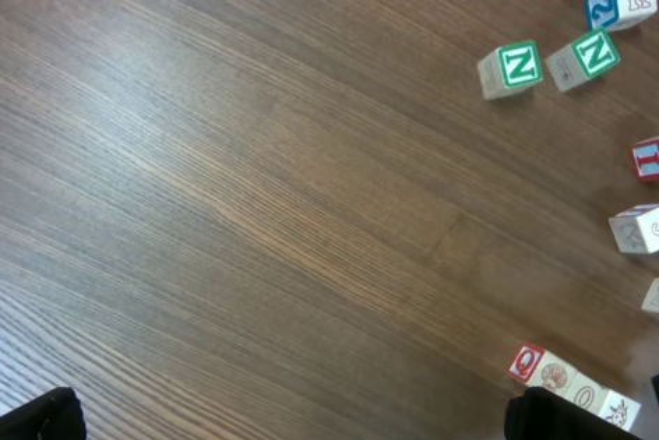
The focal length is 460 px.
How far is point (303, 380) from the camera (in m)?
0.34
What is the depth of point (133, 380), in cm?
33.5
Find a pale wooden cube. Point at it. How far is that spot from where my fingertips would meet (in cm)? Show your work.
Where the fingertips would meet: pixel (297, 412), depth ≈ 9.5 cm
Pale wooden cube: pixel (647, 232), depth ≈ 33.3 cm
Ahead = object depth − fingertip depth = 33.3 − 9.5 = 23.8 cm
Right of the fingertips ≈ 25.8 cm
Down from the fingertips ≈ -4.8 cm
Distance = √(ahead² + right² + down²) = √(23.8² + 25.8² + (-4.8)²) = 35.4 cm
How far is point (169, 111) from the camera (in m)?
0.33
